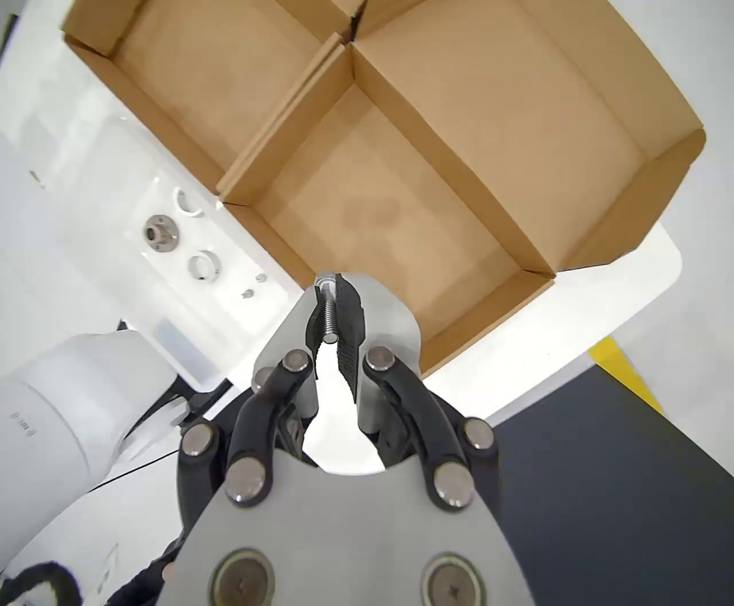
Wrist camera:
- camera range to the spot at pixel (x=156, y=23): 34 centimeters
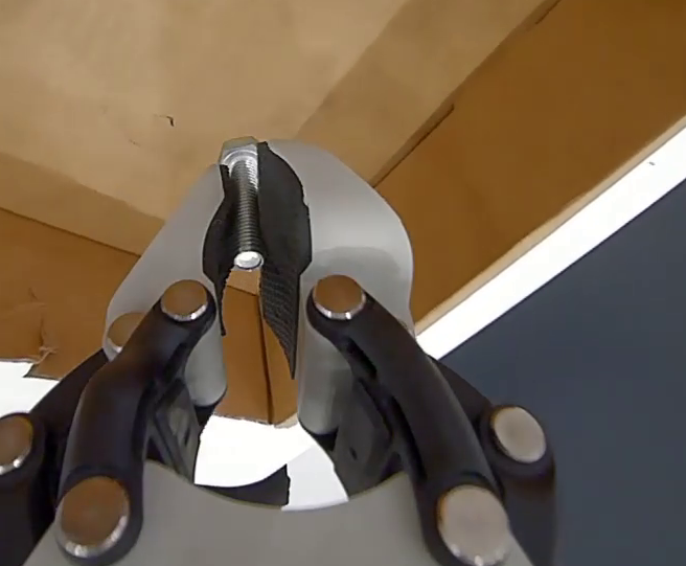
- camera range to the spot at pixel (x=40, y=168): 17 centimeters
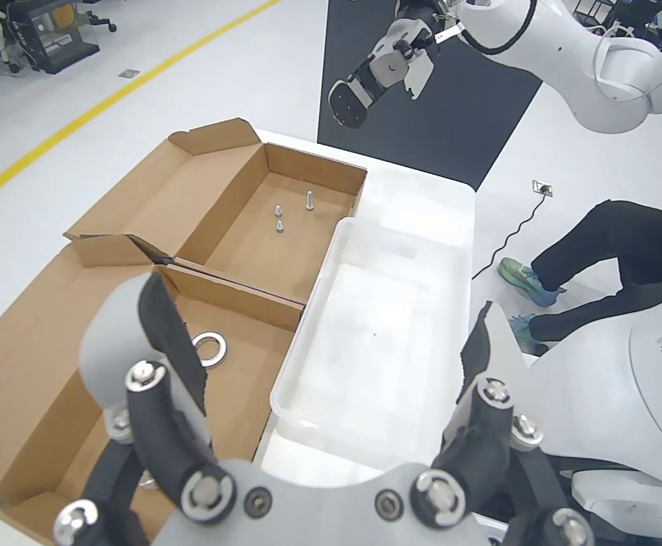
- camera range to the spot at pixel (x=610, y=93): 42 centimeters
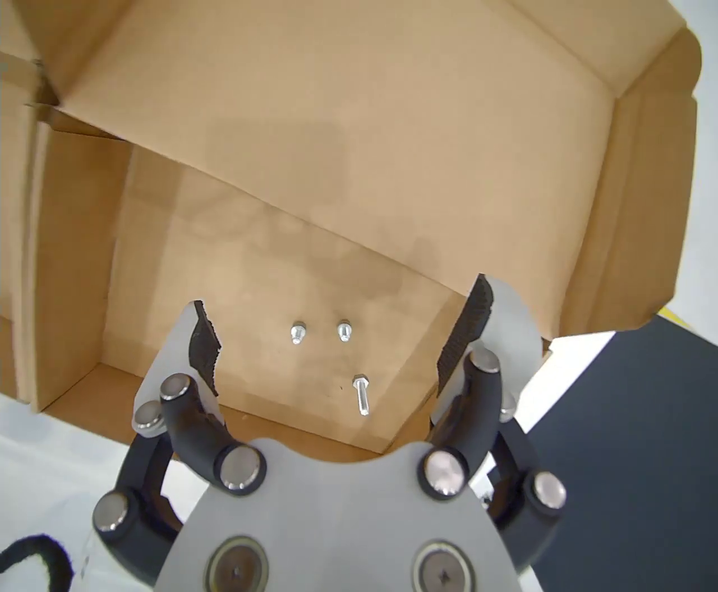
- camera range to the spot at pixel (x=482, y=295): 10 centimeters
